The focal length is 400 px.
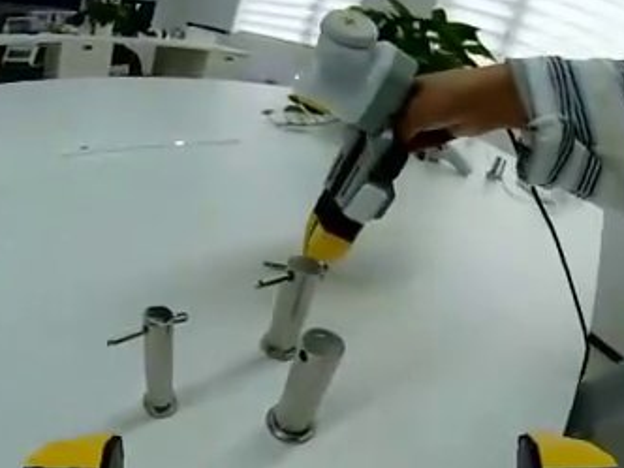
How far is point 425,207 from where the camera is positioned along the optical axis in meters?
0.586

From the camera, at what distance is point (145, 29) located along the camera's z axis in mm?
3115

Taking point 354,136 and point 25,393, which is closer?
point 25,393

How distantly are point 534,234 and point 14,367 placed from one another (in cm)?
77.7

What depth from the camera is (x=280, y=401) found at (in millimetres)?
185

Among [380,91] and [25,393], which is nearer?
[25,393]

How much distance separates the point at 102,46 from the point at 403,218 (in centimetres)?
276.6

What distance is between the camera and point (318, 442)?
0.190m

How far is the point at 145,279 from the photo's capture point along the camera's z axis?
0.269 meters

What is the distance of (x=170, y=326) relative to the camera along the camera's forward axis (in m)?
0.155

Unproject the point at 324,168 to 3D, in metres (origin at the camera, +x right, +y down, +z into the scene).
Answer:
(0.019, -0.102, 0.611)

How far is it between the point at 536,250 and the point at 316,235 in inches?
18.02

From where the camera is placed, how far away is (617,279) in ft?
5.773

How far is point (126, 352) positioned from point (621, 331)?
2484 mm

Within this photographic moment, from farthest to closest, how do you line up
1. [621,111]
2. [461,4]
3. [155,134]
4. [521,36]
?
[461,4]
[521,36]
[155,134]
[621,111]

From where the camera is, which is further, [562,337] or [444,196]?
[444,196]

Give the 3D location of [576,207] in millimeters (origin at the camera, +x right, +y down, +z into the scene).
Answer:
(896, -108, 1142)

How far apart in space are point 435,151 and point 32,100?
90.2cm

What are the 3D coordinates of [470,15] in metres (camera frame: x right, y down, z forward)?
(1.035, -1.462, 2.203)

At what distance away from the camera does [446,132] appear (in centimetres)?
28.4

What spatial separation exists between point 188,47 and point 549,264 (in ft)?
10.814

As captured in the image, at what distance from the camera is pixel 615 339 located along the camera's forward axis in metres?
1.767

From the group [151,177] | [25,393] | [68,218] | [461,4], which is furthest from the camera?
[461,4]
